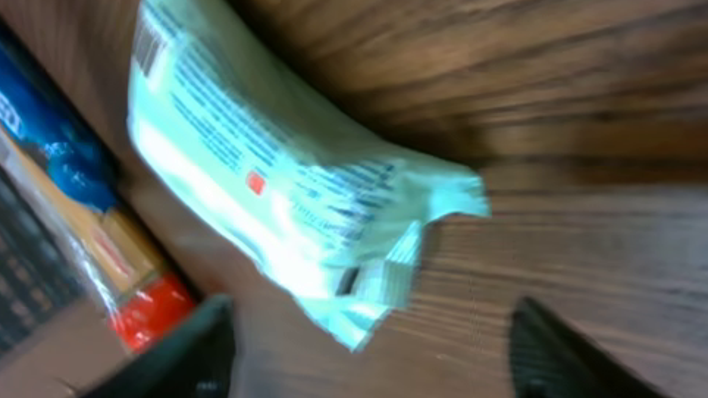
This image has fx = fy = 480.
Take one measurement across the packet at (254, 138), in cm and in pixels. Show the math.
Physical size ≈ 10.1 cm
Endpoints: (134, 45), (416, 264)
Apparent size = √((416 − 134)² + (264 − 45)²) = 357 px
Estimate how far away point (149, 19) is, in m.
0.130
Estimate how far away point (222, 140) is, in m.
0.120
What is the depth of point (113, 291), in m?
0.360
